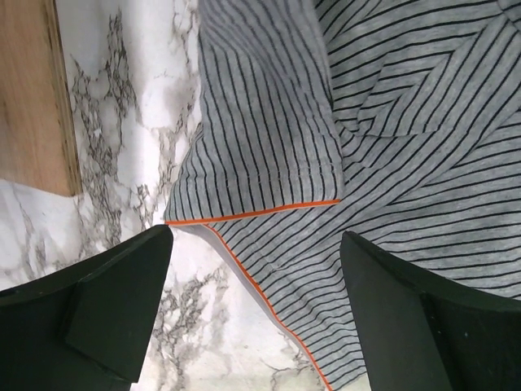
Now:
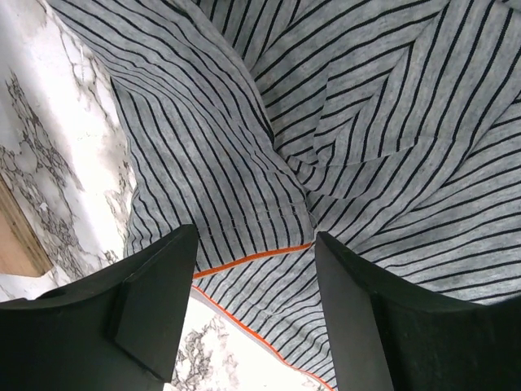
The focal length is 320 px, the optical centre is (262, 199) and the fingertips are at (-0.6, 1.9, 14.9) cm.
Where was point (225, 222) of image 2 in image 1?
[272, 173]
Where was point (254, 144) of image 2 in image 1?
[315, 110]
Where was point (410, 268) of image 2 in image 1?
[411, 235]
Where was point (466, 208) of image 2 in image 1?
[465, 191]
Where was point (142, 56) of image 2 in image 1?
[242, 16]
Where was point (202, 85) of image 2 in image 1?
[281, 56]
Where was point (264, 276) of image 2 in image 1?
[280, 231]
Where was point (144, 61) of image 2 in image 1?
[242, 21]
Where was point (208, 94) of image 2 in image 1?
[284, 63]
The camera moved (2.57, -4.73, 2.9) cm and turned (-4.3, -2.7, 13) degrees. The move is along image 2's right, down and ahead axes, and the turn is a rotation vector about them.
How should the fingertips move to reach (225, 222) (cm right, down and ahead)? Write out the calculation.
In image 1: (272, 173)
Lens distortion: small
Without the rotation = (272, 173) rotated by (4.3, 2.7, -13) degrees = (278, 145)
Disparity in y = 145 - 222 = -77 px
Pixels from centre = 145 - 199 = -54 px
Depth = (focal length * move down - pixels from centre * move ahead) / disparity = (320 * (-4.73) - (-54) * 2.9) / (-77) = (-1513.6 - (-156.6)) / (-77) = -1357 / (-77) = 17.6 cm
Right of the camera = (x - centre x) * depth / focal length = (225 - 262) * 17.6 / 320 = -2.0 cm
Down from the camera = (y - centre y) * depth / focal length = (222 - 199) * 17.6 / 320 = 1.3 cm
From the fingertips = (right, down, depth) - fingertips = (-2.0, 1.3, 17.6) - (-0.6, 1.9, 14.9) = (-1.4, -0.6, 2.7) cm
Is that point where the fingertips would close? no
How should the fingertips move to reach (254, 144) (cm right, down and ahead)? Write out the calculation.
In image 1: (315, 110)
Lens distortion: small
Without the rotation = (315, 110) rotated by (4.3, 2.7, -13) degrees = (307, 71)
Disparity in y = 71 - 144 = -73 px
Pixels from centre = 71 - 199 = -128 px
Depth = (focal length * move down - pixels from centre * move ahead) / disparity = (320 * (-4.73) - (-128) * 2.9) / (-73) = (-1513.6 - (-371.2)) / (-73) = -1142.4 / (-73) = 15.6 cm
Right of the camera = (x - centre x) * depth / focal length = (254 - 262) * 15.6 / 320 = -0.4 cm
Down from the camera = (y - centre y) * depth / focal length = (144 - 199) * 15.6 / 320 = -2.7 cm
From the fingertips = (right, down, depth) - fingertips = (-0.4, -2.7, 15.6) - (-0.6, 1.9, 14.9) = (0.2, -4.6, 0.7) cm
Is that point where the fingertips would close? no
